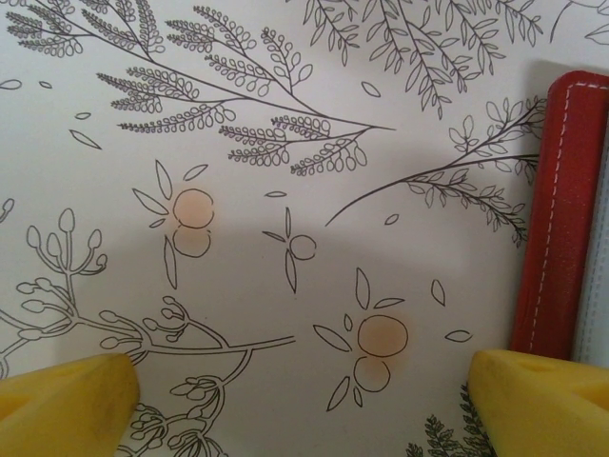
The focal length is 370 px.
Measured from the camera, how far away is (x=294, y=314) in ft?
0.310

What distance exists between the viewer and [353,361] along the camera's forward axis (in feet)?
0.310

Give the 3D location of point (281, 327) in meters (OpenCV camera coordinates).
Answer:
(-0.007, 0.025, 0.094)

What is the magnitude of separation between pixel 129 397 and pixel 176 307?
23mm

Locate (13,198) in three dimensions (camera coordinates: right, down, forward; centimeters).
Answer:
(-7.6, -0.8, 9.4)

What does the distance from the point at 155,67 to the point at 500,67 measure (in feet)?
0.295

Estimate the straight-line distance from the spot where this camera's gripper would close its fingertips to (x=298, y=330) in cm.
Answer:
0.9

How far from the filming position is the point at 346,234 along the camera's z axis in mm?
95

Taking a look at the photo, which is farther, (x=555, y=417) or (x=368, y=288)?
(x=368, y=288)

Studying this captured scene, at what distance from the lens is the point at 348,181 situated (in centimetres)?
9.5

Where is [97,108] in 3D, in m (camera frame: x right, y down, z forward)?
(-0.054, -0.031, 0.095)

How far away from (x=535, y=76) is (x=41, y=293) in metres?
0.140

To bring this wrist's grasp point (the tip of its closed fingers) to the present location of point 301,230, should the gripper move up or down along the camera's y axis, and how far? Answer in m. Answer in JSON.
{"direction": "up", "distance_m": 0.034}

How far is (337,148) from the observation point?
0.095 m

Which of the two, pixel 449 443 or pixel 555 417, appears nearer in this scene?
pixel 555 417

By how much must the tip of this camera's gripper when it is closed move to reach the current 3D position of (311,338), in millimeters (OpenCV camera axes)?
(-1, -7, 1)

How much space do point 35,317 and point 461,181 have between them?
0.115 meters

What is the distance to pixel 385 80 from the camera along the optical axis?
0.314 ft

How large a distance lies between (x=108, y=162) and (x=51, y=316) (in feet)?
0.138

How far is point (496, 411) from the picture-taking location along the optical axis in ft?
0.284

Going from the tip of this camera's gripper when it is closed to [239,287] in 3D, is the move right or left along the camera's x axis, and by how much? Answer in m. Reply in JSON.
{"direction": "left", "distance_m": 0.019}

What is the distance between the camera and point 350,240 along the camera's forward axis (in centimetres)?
9.5

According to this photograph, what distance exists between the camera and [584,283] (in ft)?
0.295

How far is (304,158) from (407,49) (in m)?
0.039
